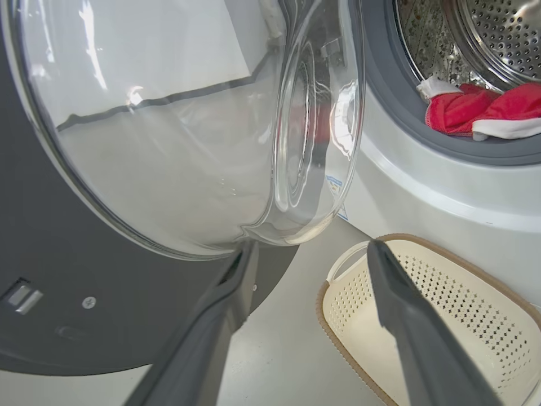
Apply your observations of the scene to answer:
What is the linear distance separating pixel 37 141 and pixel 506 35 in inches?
28.31

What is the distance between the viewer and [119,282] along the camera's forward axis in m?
0.18

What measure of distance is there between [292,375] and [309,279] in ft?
0.63

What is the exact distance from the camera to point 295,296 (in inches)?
23.65

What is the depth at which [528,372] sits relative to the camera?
30.6 cm

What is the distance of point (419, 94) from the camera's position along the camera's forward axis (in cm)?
37.9

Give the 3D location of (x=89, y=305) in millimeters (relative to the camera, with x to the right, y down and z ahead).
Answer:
(-104, 59, 166)

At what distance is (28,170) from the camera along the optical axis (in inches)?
5.36

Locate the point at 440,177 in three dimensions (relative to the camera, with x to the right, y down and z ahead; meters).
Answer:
(0.249, -0.037, 0.378)

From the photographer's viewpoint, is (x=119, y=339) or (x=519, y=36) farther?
(x=519, y=36)

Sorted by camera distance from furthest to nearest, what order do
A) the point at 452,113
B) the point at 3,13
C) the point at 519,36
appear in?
the point at 519,36
the point at 452,113
the point at 3,13

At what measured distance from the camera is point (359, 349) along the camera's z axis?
472mm

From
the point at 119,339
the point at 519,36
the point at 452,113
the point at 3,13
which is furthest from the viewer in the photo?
the point at 519,36

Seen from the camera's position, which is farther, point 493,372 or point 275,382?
point 275,382

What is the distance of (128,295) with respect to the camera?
0.18m

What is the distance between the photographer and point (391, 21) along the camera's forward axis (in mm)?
368

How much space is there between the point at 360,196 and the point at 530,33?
441mm

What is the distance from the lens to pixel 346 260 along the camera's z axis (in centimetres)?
46.9

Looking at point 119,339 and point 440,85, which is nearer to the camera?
point 119,339

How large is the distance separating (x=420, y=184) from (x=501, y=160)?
12.9 cm

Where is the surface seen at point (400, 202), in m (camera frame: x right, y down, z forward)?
(0.229, -0.001, 0.461)

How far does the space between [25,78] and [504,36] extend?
71.2cm

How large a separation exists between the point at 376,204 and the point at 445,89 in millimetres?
237
